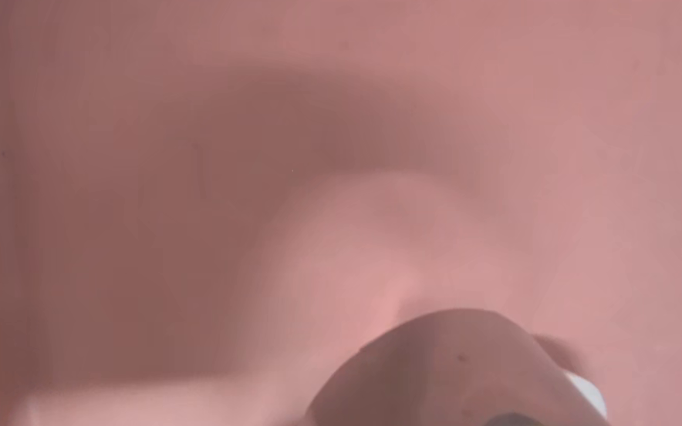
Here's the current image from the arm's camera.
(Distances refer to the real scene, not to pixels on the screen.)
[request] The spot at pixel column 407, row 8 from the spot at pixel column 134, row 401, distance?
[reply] ~10.5 centimetres.
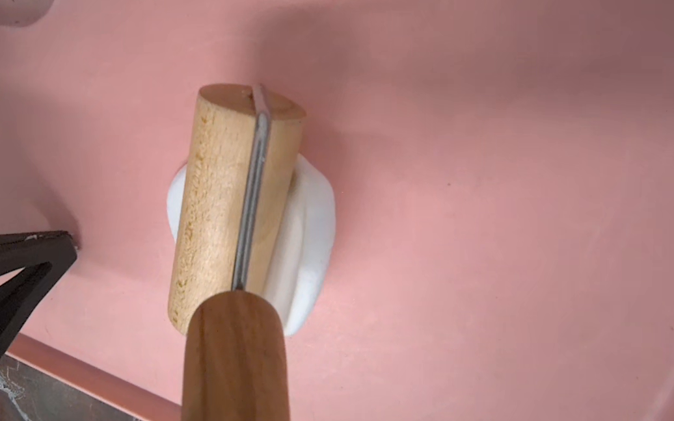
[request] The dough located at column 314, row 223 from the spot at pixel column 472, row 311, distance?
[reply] ~7.3 centimetres.
